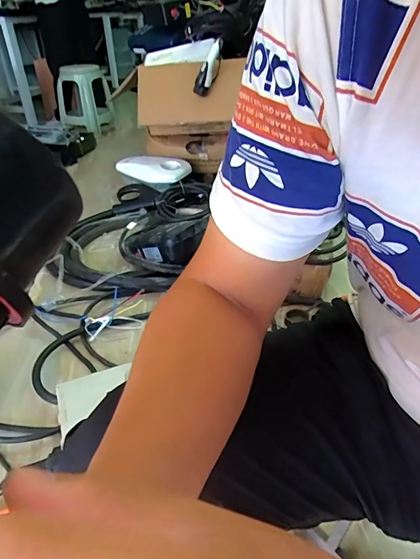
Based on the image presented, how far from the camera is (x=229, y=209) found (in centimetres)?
29.2

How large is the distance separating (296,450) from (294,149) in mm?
258

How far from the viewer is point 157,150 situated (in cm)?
198.9

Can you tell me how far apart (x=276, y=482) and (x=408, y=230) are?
230 mm

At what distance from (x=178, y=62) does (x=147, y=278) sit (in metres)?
1.05

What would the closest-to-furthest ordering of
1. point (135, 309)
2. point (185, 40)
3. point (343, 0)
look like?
point (343, 0)
point (135, 309)
point (185, 40)

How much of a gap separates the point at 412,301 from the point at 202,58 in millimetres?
1737

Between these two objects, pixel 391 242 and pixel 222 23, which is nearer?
pixel 391 242

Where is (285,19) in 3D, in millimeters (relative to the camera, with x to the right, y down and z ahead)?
(41, -143, 222)

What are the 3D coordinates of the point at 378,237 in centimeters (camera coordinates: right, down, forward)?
(11.3, -2.9, 27.1)

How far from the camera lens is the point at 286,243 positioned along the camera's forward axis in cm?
28.3

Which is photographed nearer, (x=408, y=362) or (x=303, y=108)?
(x=303, y=108)

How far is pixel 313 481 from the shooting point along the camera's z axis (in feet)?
1.18

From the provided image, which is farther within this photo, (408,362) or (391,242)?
(408,362)

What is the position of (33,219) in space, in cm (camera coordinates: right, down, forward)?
(-6.1, -2.1, 13.8)

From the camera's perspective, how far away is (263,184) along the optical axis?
0.27m

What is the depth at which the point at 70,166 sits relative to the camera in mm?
2685

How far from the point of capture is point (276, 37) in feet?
0.75

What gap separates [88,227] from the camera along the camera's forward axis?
1.73m

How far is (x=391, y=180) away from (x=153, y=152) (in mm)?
1919

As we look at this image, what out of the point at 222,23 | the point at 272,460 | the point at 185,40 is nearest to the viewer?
the point at 272,460

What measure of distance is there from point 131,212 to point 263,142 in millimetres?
1648

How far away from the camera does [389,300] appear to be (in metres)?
0.31
